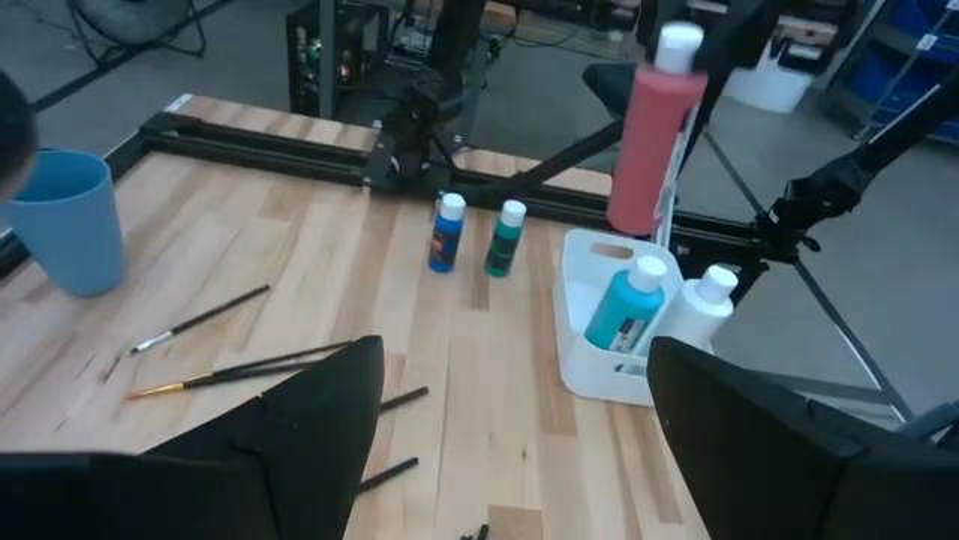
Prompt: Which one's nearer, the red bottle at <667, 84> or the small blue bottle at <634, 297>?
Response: the red bottle

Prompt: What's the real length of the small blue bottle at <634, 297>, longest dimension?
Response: around 9.7 centimetres

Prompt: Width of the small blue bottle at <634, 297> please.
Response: around 4.7 centimetres

